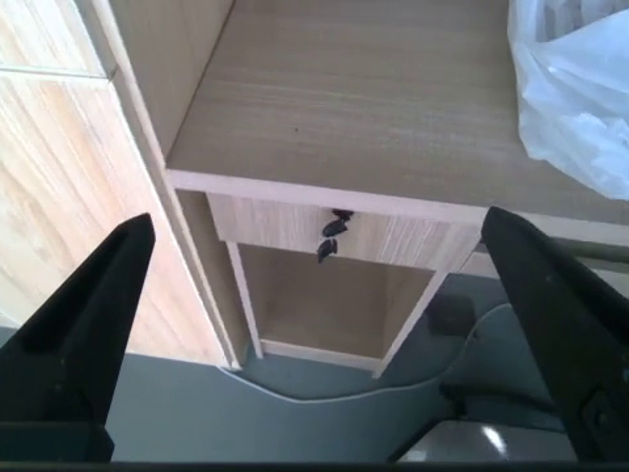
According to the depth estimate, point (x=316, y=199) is 40.4 cm from the camera.
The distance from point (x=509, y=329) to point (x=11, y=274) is 107.4 cm.
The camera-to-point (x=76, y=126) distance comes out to 33.7 cm.
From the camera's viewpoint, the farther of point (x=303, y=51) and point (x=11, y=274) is point (x=11, y=274).
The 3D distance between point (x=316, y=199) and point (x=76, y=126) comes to 21.9 cm.
